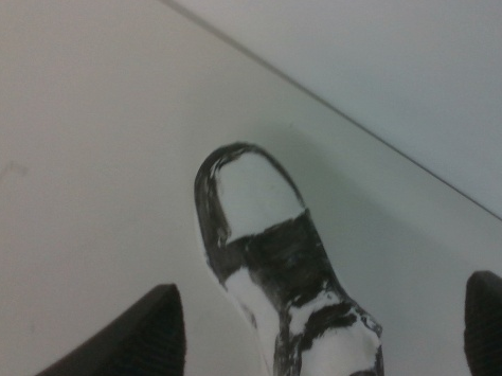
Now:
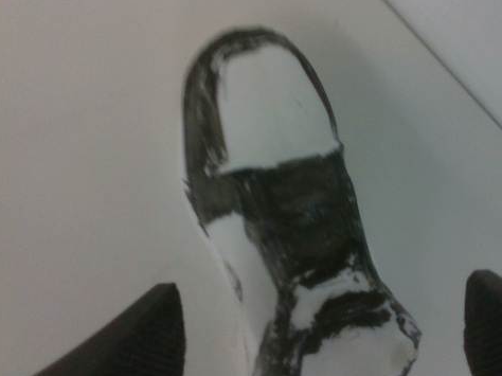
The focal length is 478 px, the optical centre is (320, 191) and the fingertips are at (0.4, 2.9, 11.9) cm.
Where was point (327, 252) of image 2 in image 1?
[307, 282]
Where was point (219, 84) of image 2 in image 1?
[217, 185]
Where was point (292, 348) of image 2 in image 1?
[293, 348]
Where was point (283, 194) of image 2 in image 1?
[271, 249]
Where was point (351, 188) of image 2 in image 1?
[317, 237]
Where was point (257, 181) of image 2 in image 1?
[253, 244]
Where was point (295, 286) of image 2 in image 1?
[289, 307]
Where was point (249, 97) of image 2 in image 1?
[238, 190]
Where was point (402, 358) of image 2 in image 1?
[372, 346]
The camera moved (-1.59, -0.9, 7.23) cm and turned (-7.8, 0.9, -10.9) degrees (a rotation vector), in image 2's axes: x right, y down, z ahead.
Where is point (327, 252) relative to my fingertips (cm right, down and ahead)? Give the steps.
Same point in image 1: (307, 282)
Lens distortion: small
Corrected for the turn = (307, 282) rotated by (7.8, -0.9, 10.9) degrees = (289, 212)
Parallax in y = 212 − 252 = -40 px
Pixels from centre = 212 − 191 = 21 px
Depth = (focal length × move down − pixels from centre × move ahead) / parallax = (478 × (-0.9) − 21 × 7.23) / (-40) = (-430.2 − 151.83) / (-40) = -582.03 / (-40) = 14.6 cm
Right of the camera = (x − centre x) × depth / focal length = (327 − 320) × 14.6 / 478 = 0.2 cm
Down from the camera = (y − centre y) × depth / focal length = (252 − 191) × 14.6 / 478 = 1.9 cm
From the fingertips = (right, down, depth) − fingertips = (0.2, 1.9, 14.6) − (0.4, 2.9, 11.9) = (-0.2, -1.0, 2.7) cm
Between the fingers? no
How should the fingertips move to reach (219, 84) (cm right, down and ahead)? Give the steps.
Same point in image 1: (217, 185)
Lens distortion: small
Corrected for the turn = (217, 185) rotated by (7.8, -0.9, 10.9) degrees = (217, 99)
Parallax in y = 99 − 84 = 15 px
Pixels from centre = 99 − 191 = -92 px
Depth = (focal length × move down − pixels from centre × move ahead) / parallax = (478 × (-0.9) − (-92) × 7.23) / 15 = (-430.2 − (-665.16)) / 15 = 234.96 / 15 = 15.7 cm
Right of the camera = (x − centre x) × depth / focal length = (219 − 320) × 15.7 / 478 = -3.3 cm
Down from the camera = (y − centre y) × depth / focal length = (84 − 191) × 15.7 / 478 = -3.5 cm
From the fingertips = (right, down, depth) − fingertips = (-3.3, -3.5, 15.7) − (0.4, 2.9, 11.9) = (-3.7, -6.4, 3.8) cm
Between the fingers? no
